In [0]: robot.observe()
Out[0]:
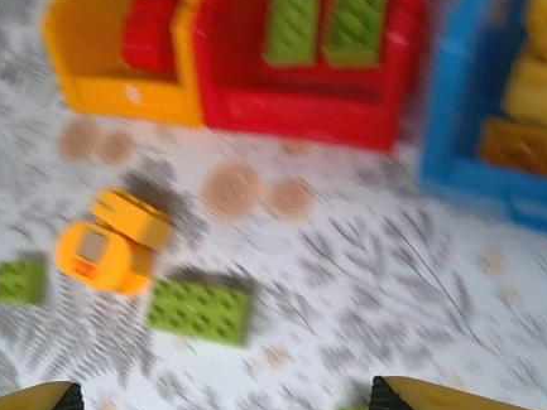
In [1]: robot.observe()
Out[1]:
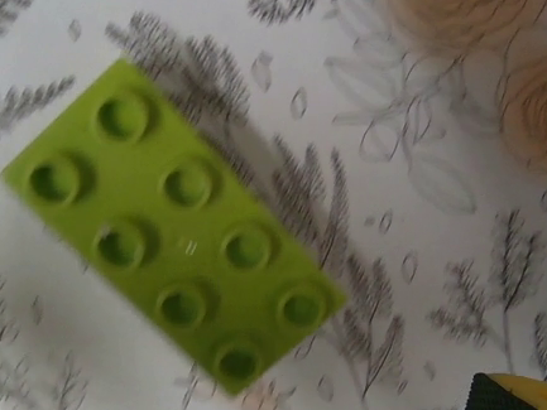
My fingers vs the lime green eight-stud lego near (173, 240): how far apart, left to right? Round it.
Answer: 1cm to the left
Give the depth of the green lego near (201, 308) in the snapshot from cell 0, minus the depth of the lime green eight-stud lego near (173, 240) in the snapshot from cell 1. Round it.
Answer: 21cm
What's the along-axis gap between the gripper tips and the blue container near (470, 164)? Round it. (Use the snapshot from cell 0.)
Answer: 14cm
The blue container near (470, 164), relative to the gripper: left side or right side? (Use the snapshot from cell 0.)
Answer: Right
